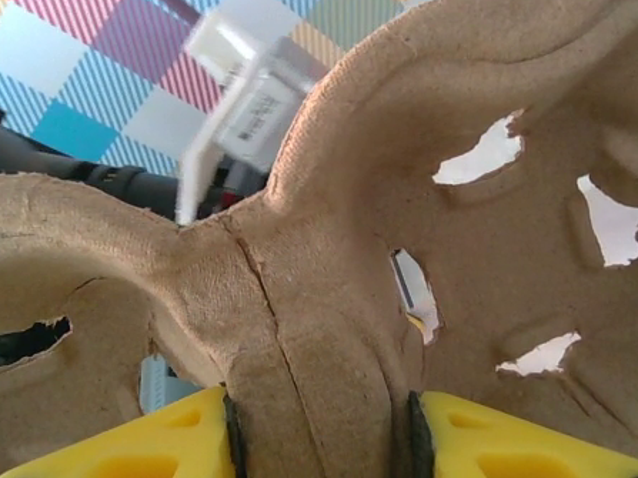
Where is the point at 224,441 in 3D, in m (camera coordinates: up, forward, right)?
(-0.026, 0.074, -0.012)

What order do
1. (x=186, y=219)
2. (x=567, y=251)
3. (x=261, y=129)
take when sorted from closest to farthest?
1. (x=567, y=251)
2. (x=261, y=129)
3. (x=186, y=219)

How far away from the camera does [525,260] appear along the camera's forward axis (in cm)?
12.0

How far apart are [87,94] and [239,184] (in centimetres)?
48.9

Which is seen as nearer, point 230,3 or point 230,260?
point 230,260

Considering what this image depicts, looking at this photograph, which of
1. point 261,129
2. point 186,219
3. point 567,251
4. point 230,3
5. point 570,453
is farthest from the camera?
point 230,3

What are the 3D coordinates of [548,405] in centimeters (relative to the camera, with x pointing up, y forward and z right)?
(-3.5, 11.8, 4.8)

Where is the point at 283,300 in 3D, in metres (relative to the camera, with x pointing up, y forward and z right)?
(-0.009, 0.085, -0.005)

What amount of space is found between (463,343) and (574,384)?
24mm

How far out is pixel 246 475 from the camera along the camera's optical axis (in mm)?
84

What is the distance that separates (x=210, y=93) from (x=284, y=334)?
0.64 m

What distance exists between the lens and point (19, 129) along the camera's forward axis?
2.166ft

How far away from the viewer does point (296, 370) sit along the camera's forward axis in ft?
0.27

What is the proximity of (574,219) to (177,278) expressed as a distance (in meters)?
0.08

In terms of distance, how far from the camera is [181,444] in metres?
0.07

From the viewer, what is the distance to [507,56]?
0.09 metres

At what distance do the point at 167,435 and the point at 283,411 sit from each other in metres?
0.02

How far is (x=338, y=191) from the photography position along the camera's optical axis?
0.298ft

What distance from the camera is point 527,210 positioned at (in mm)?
119

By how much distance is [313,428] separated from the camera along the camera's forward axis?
3.29 inches

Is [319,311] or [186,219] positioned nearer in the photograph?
[319,311]

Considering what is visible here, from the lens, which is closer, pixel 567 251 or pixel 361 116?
pixel 361 116

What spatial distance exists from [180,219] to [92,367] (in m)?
0.11
